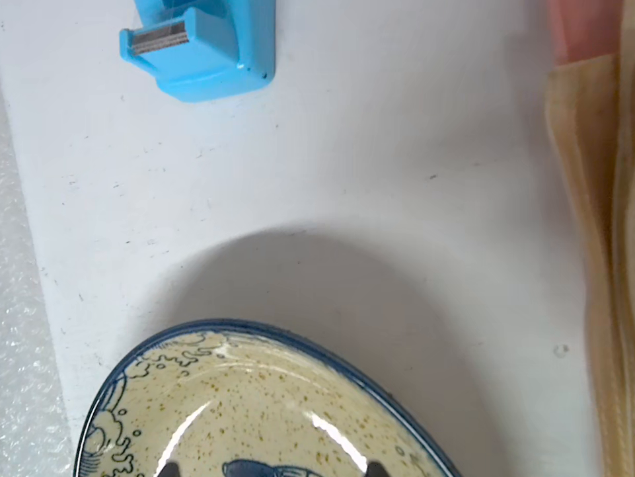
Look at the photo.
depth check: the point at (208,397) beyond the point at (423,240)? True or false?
True
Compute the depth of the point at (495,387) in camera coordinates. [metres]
About 0.153 m
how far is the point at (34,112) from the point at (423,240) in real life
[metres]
About 0.221 m
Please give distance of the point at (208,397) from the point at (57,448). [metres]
About 0.122 m
